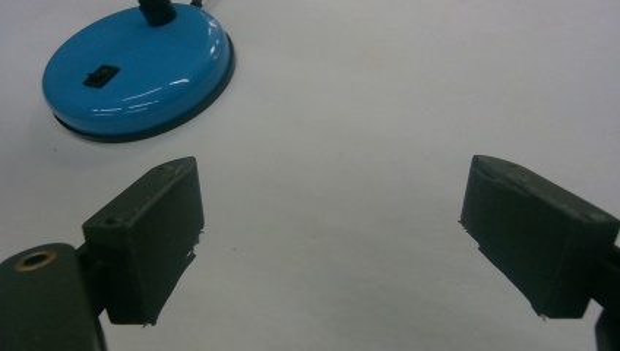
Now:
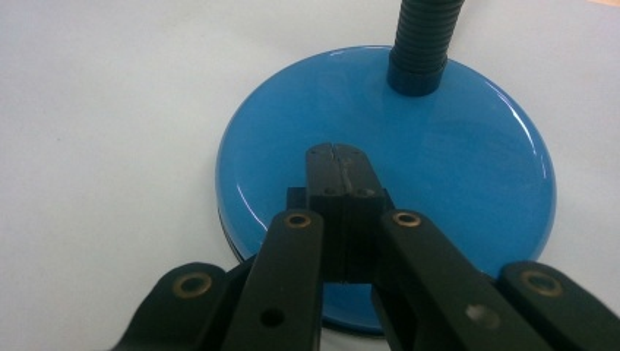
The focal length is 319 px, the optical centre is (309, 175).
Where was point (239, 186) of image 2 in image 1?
[53, 81]
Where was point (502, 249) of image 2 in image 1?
[180, 81]
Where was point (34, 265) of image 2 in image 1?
out of view
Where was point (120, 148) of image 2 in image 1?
out of view
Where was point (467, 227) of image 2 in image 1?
[165, 75]
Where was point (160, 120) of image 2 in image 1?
[23, 72]
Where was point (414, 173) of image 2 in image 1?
[146, 59]
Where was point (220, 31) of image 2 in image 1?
[70, 16]
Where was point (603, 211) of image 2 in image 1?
[267, 69]
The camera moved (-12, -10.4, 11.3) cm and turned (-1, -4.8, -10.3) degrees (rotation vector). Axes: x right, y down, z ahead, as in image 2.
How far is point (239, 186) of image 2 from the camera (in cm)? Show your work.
Match in image 1: (53, 81)
Lens distortion: small
Without the rotation = (53, 81) rotated by (1, 4.8, 10.3) degrees = (113, 41)
Disparity in y = 41 - 186 = -145 px
Pixels from centre = 41 - 175 = -134 px
Depth = (focal length × move down - pixels from centre × move ahead) / disparity = (319 × (-10.4) - (-134) × 11.3) / (-145) = (-3317.6 - (-1514.2)) / (-145) = -1803.4 / (-145) = 12.4 cm
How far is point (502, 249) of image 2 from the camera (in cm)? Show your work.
Match in image 1: (180, 81)
Lens distortion: small
Without the rotation = (180, 81) rotated by (1, 4.8, 10.3) degrees = (228, 59)
Disparity in x = 228 - 502 = -274 px
Pixels from centre = 228 - 309 = -81 px
Depth = (focal length × move right - pixels from centre × move ahead) / disparity = (319 × (-12) - (-81) × 11.3) / (-274) = (-3828 - (-915.3)) / (-274) = -2912.7 / (-274) = 10.6 cm
